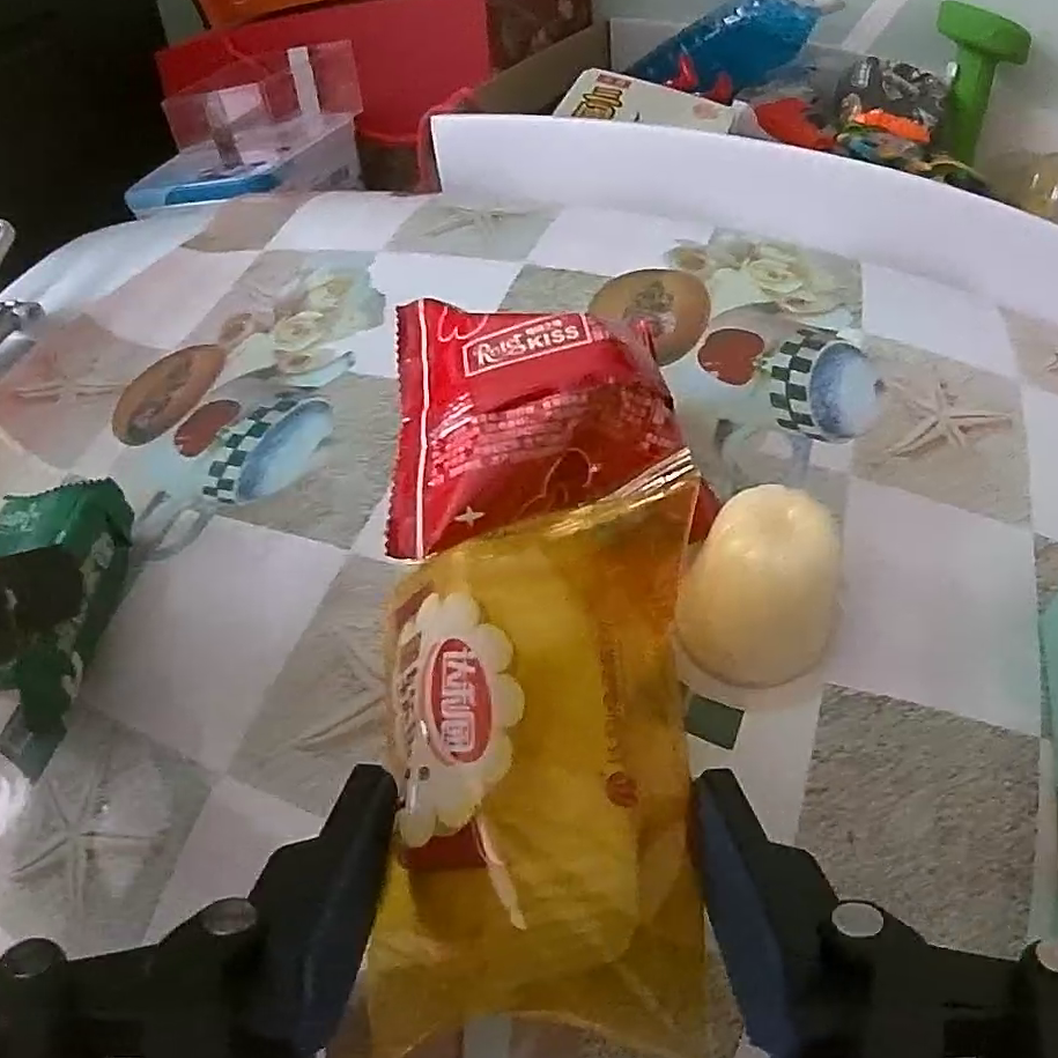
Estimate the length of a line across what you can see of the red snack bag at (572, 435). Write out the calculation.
True size: about 6.1 cm
Edge pixels: (400, 427), (680, 441)
Size in the image = sqrt((680 - 400)^2 + (441 - 427)^2) = 280 px
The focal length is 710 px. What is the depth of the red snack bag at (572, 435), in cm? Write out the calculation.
Depth = focal length * true size / size in the image = 710 * 6.1 / 280 = 15.5 cm
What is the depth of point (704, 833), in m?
0.099
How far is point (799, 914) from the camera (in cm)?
7.6
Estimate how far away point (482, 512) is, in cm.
13.7
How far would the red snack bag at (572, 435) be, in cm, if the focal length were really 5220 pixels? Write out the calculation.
Depth = focal length * true size / size in the image = 5220 * 6.1 / 280 = 113.7 cm
